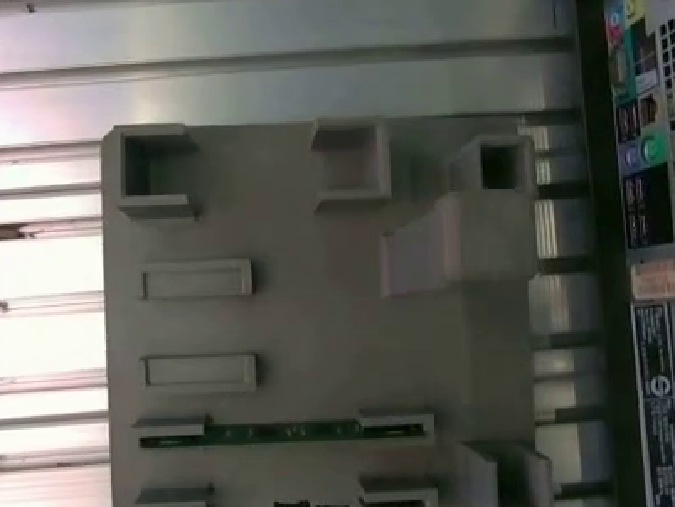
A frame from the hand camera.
What depth would a depth sensor at the camera report for the grey fixture plate located at column 307, row 322? Report lengths in cm. Answer in JSON. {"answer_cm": 33.8}
the depth at pixel column 552, row 110? Report lengths in cm. Answer in JSON. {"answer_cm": 37.2}
Estimate how far the grey fixture plate located at column 307, row 322 lies from the table slats located at column 241, row 34 in the physical scene. Report lengths in cm. Answer in JSON. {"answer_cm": 15.5}
Tell me the distance from the viewpoint to the table slats located at column 241, row 34. Report lengths in cm. Answer in JSON. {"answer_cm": 35.3}
From the camera, how far is pixel column 416, row 91? Report lengths in cm. Answer in JSON. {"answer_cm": 36.2}
How far apart are pixel column 159, row 464 and pixel column 147, row 16 in real space, point to point? Report lengths in cm. Answer in JSON. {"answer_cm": 23.2}
Quick one: depth of pixel column 147, row 16? Report lengths in cm. Answer in JSON. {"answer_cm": 34.8}
